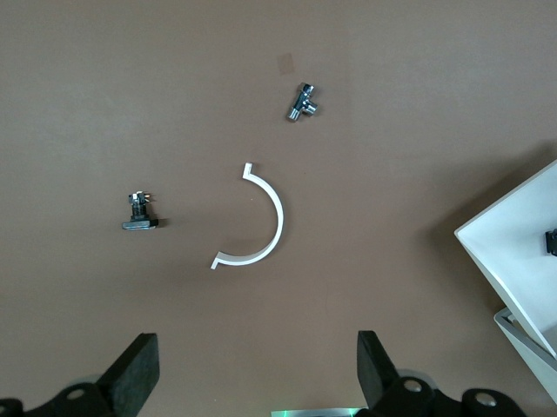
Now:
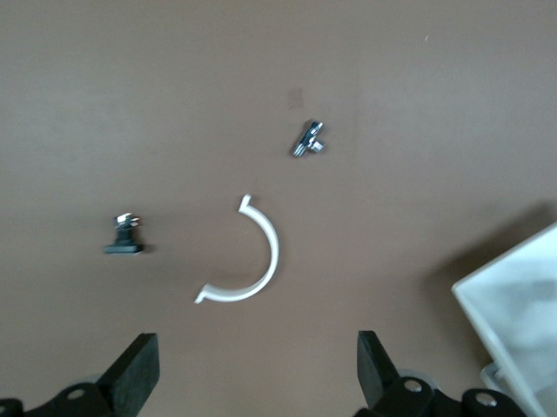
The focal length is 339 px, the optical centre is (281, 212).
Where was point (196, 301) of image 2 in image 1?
[211, 267]
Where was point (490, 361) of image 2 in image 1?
[502, 306]
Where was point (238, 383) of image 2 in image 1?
[258, 342]
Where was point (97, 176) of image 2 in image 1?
[108, 158]
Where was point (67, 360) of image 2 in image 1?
[102, 330]
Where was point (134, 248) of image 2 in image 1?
[149, 222]
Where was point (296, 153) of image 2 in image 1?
[291, 117]
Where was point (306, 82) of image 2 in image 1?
[295, 46]
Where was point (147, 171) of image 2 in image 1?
[154, 149]
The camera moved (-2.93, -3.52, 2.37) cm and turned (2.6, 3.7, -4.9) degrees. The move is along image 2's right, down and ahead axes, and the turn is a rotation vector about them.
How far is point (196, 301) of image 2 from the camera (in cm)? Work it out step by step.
Same point in image 1: (211, 267)
Lens distortion: small
Corrected for the turn = (211, 267) rotated by (-2.6, -3.7, 4.9) degrees = (182, 277)
Disparity in y = 277 - 301 = -24 px
Pixels from centre = 277 - 212 = 65 px
Depth = (focal length × move down - pixels from centre × move ahead) / disparity = (339 × (-3.52) - 65 × 2.37) / (-24) = (-1193.28 - 154.05) / (-24) = -1347.33 / (-24) = 56.1 cm
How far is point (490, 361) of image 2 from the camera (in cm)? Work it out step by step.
Same point in image 1: (502, 306)
Lens distortion: small
Corrected for the turn = (502, 306) rotated by (-2.6, -3.7, 4.9) degrees = (466, 336)
Disparity in y = 336 - 361 = -25 px
Pixels from centre = 336 - 212 = 124 px
Depth = (focal length × move down - pixels from centre × move ahead) / disparity = (339 × (-3.52) - 124 × 2.37) / (-25) = (-1193.28 - 293.88) / (-25) = -1487.16 / (-25) = 59.5 cm
